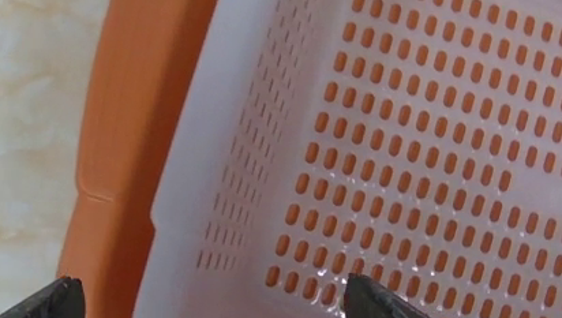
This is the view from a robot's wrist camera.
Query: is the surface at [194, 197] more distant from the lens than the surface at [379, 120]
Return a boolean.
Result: False
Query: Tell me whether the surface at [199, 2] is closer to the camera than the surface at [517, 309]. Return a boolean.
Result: True
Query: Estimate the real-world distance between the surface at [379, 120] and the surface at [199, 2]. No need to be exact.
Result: 13 cm.
